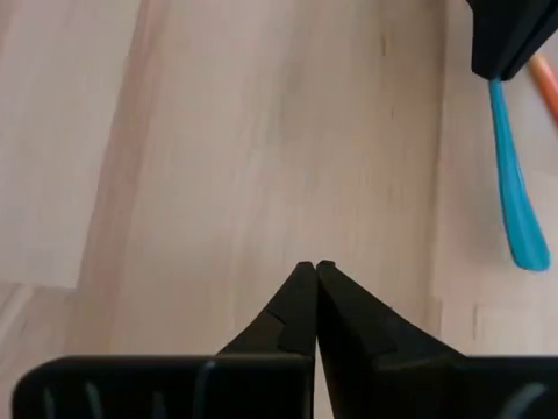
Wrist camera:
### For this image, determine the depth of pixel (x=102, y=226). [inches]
5.5 inches.

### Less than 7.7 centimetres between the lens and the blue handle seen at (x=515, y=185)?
No.

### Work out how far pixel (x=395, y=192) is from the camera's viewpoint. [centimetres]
16.2 centimetres.

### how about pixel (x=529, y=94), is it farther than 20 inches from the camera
No.

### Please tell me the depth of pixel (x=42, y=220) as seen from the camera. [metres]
0.138 metres.

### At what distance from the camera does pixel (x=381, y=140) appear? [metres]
0.165 metres.

